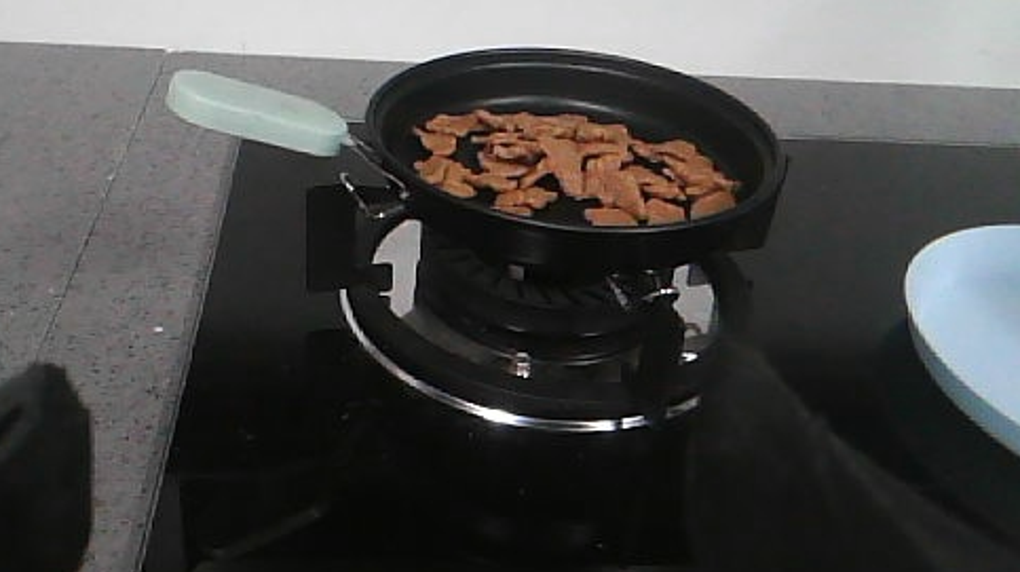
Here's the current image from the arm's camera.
Which half of the picture (left or right) would you mask so that the pale green handle disappears?
Left
If this photo were placed immediately to the left of another photo, would the pale green handle be closer to the join than to this photo's outer edge?
No
